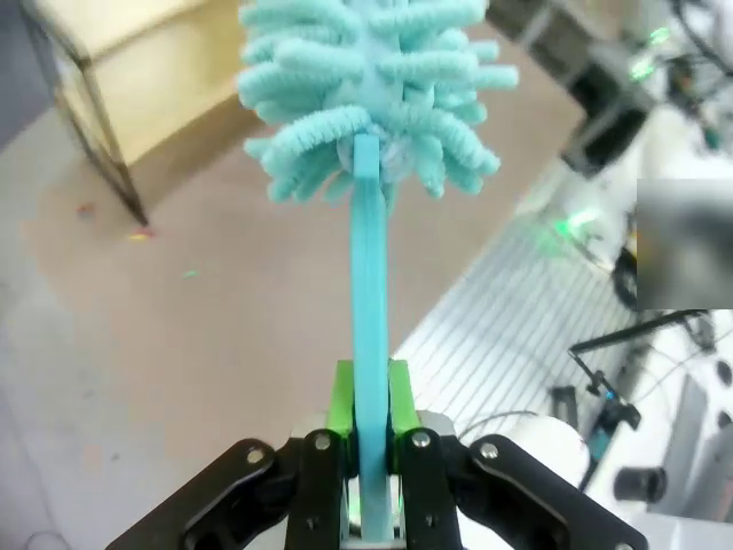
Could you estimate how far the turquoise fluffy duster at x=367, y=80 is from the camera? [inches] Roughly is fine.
~4 in
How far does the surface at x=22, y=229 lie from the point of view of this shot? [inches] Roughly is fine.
~20 in
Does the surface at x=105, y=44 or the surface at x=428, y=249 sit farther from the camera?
The surface at x=428, y=249
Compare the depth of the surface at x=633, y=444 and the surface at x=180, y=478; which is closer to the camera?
The surface at x=180, y=478
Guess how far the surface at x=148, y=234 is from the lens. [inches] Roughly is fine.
~23 in
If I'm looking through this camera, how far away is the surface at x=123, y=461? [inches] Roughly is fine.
~19 in
